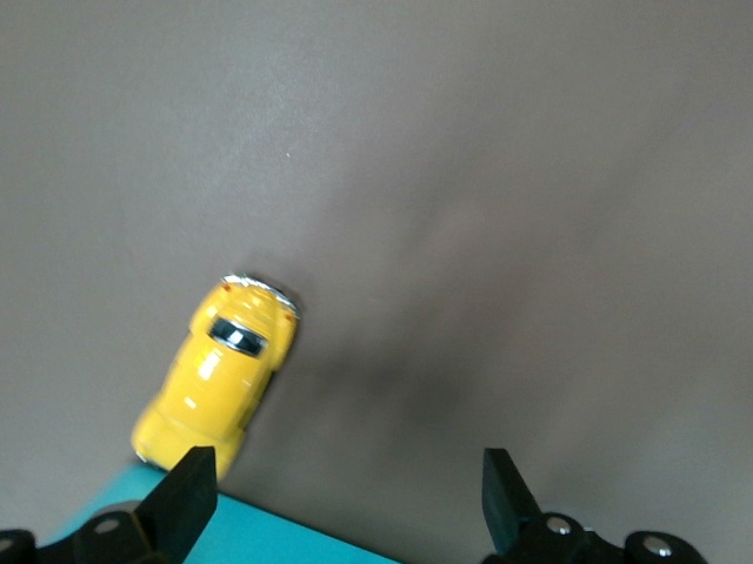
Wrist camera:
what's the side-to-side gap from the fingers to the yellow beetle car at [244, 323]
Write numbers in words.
Five centimetres to the left.
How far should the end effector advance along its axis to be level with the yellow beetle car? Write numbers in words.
Five centimetres.
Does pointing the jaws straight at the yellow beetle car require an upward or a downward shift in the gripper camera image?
Up.
